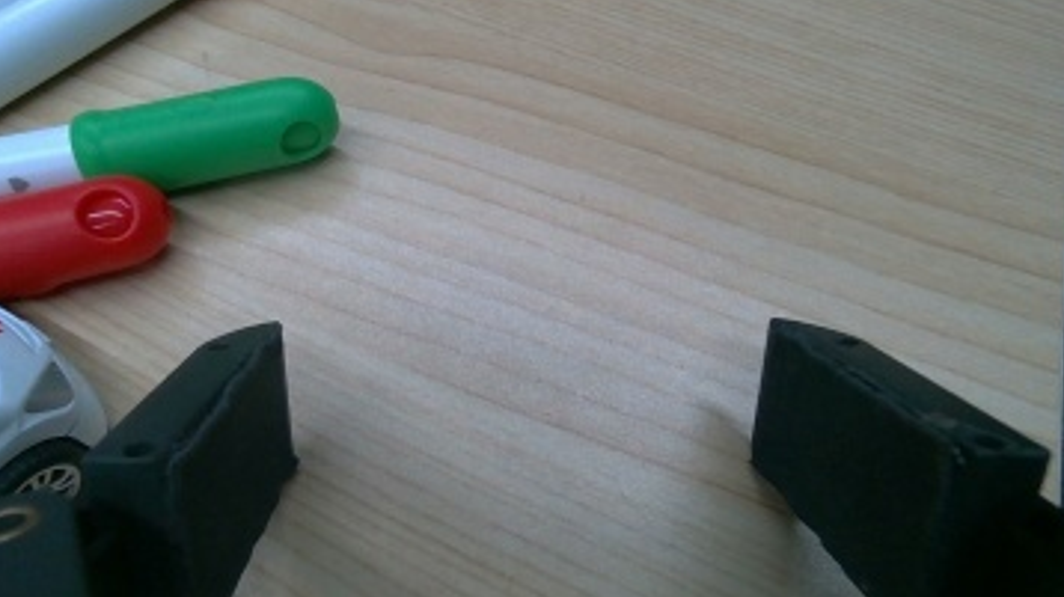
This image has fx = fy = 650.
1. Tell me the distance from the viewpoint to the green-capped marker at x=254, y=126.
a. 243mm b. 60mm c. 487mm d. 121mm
d
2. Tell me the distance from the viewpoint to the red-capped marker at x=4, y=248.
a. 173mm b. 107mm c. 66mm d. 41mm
b
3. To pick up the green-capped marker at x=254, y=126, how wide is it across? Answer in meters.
0.016m.
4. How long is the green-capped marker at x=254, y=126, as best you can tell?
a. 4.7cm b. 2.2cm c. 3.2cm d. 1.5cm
a
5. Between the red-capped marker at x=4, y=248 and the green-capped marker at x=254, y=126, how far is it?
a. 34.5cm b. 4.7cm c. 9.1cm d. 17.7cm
b
